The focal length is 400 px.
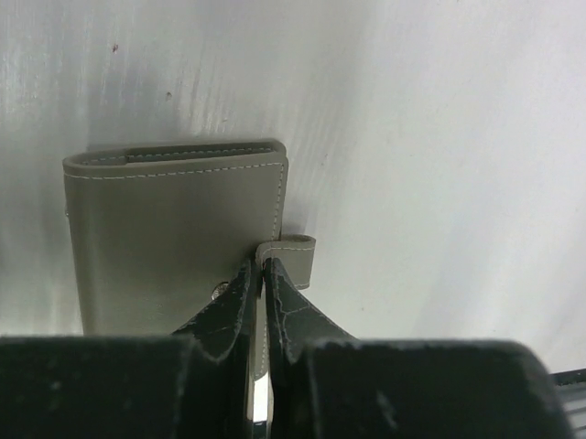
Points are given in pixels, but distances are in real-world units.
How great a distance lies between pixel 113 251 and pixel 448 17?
6.09 inches

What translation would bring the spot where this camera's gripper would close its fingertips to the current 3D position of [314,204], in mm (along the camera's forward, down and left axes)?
(21, -24, -21)

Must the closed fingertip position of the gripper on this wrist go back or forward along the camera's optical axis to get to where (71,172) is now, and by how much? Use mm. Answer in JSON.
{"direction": "back", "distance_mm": 31}

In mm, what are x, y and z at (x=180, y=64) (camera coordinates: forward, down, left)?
(125, -50, 36)

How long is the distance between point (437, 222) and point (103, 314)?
16.0 cm

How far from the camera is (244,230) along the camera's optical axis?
0.147 metres

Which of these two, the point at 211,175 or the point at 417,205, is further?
the point at 417,205

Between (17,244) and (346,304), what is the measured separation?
0.479ft

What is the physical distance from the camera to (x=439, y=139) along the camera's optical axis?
0.184 meters

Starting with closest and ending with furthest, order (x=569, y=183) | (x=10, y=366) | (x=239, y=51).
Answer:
(x=10, y=366), (x=239, y=51), (x=569, y=183)

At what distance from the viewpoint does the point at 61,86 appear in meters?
0.113

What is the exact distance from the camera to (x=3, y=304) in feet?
0.428

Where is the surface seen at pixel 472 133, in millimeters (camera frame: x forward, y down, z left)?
(191, -40, -83)

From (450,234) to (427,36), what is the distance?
10.1 cm

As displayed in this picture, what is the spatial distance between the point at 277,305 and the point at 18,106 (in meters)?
0.095

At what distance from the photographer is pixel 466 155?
0.195 m

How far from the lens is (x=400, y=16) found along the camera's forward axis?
0.496 ft

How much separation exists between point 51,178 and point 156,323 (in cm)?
6.3

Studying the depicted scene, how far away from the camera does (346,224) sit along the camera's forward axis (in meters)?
0.182

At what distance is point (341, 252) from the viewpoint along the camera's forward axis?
0.187 metres

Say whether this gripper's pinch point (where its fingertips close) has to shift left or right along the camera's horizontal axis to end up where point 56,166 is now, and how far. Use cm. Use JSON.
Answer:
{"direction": "left", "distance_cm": 6.3}

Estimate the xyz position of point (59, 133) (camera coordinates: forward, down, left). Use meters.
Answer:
(0.118, -0.027, 0.073)

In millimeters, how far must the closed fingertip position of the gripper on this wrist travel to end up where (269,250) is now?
7

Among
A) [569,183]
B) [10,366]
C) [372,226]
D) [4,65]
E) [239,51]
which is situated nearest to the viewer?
[10,366]

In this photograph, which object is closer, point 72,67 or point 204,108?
point 72,67

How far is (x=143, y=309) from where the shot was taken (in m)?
0.141

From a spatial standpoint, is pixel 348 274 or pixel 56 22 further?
pixel 348 274
